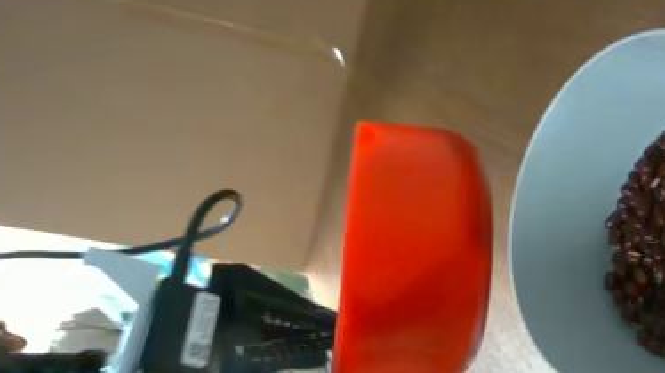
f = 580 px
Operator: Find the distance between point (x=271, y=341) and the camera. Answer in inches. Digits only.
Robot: 12.0
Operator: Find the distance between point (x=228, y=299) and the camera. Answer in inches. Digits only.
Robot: 11.4
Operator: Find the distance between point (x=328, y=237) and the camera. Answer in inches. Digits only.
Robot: 36.8
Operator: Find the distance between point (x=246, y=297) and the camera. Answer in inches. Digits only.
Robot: 11.4
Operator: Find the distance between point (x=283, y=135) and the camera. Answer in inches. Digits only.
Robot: 39.8
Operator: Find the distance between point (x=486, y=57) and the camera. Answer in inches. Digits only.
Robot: 19.2
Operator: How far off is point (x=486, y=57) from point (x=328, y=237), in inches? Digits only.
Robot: 19.9
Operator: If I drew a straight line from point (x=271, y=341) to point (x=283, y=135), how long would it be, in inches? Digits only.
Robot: 28.6
